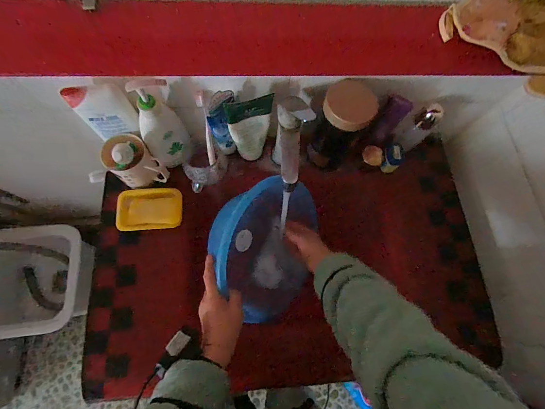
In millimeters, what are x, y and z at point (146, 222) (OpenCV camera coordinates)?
(-260, 38, 575)

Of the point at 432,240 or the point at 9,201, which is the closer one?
the point at 432,240

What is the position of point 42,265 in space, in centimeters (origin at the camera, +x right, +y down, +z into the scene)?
(-87.4, 23.1, 105.7)

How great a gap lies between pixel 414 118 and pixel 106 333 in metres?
0.751

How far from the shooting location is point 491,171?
618mm

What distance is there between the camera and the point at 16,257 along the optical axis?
997 millimetres

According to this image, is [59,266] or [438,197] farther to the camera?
[59,266]

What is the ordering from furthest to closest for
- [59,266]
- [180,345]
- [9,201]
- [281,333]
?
1. [59,266]
2. [9,201]
3. [281,333]
4. [180,345]

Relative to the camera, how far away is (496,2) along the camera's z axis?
348mm

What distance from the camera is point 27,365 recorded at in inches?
45.41

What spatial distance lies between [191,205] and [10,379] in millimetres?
1269

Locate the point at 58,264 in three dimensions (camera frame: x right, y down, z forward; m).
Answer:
(-0.851, 0.238, 1.107)

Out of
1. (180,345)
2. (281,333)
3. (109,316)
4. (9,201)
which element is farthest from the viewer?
(9,201)

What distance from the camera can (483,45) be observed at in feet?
1.123

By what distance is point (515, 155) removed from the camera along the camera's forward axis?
56.2 centimetres

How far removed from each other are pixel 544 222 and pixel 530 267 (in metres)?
0.097

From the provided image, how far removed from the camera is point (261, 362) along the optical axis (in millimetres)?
574

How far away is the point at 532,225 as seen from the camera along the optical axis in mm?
542

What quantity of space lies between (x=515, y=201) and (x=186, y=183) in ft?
2.252

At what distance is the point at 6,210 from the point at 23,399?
819 millimetres

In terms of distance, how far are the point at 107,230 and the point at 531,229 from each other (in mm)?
838

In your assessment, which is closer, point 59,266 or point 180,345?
point 180,345

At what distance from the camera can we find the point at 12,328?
1.033m
